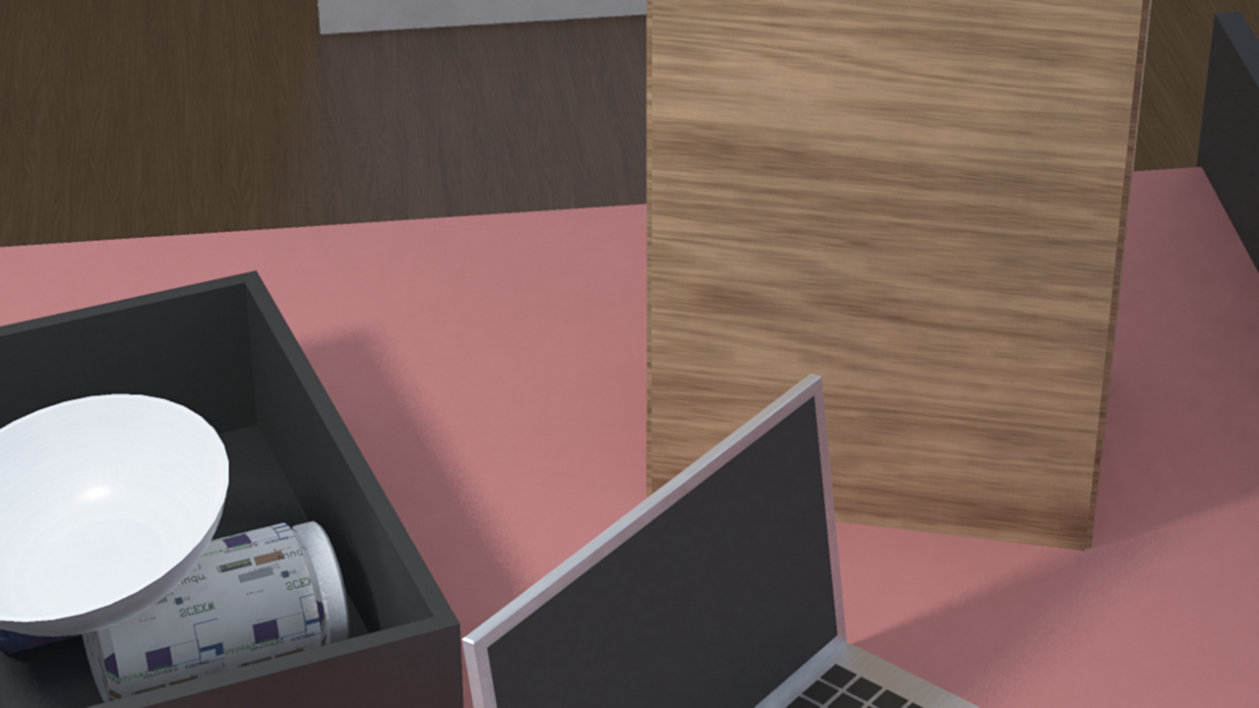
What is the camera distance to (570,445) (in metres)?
2.07

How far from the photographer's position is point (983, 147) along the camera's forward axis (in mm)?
1820

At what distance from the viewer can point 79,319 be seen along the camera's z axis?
6.510ft

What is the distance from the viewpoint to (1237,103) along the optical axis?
2.27 metres

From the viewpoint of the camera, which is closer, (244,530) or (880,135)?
(880,135)

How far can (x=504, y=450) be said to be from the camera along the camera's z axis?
206.6 cm

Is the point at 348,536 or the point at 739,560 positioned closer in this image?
the point at 739,560

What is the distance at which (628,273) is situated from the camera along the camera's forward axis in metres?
2.25

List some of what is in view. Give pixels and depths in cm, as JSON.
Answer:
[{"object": "bowl", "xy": [103, 510], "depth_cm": 184.6}]

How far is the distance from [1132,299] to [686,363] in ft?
1.40

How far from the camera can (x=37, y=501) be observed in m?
1.84

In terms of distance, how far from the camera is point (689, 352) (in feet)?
6.38

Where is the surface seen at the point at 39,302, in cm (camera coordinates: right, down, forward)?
(-43.0, -3.8, 221.7)

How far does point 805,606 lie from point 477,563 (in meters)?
0.24

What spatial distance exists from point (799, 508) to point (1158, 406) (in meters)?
0.41

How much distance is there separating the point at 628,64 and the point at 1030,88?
2.40 m

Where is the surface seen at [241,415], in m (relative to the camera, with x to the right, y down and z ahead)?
(-0.265, 0.042, 2.076)
